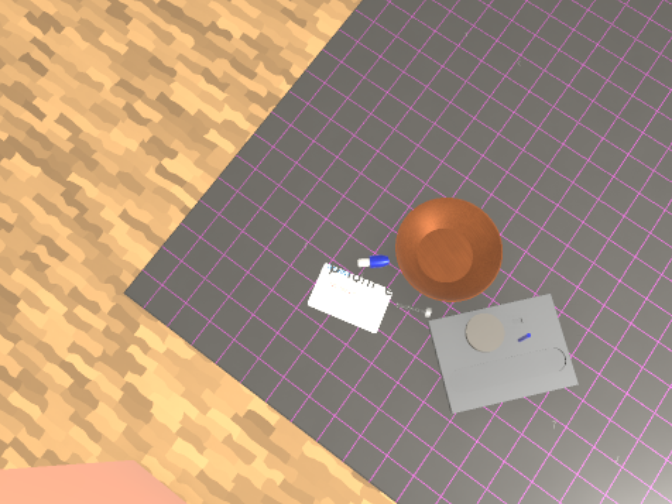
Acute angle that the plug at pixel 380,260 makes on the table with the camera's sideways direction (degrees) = 6
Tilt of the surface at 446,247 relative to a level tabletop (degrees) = 0
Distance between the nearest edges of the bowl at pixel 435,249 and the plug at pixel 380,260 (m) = 0.02
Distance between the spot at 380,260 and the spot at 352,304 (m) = 0.06
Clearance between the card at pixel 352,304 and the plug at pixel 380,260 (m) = 0.01
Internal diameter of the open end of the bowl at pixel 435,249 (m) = 0.12
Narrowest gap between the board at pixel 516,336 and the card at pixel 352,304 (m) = 0.05
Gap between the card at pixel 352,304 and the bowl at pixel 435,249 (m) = 0.03
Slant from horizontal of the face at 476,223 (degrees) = 50
